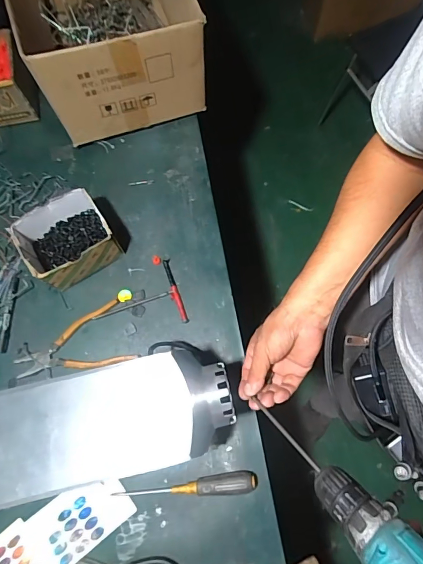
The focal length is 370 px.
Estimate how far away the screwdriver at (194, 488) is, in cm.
58.6
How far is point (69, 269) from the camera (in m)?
0.603
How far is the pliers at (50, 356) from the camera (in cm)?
64.4
